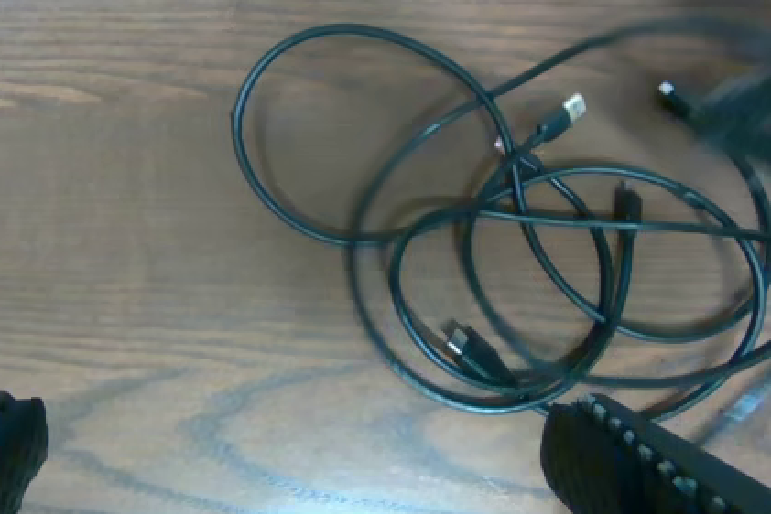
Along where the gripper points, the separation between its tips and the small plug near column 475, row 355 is 20.3 centimetres.
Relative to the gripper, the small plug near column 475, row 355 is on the right.
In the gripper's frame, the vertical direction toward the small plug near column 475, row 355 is down.
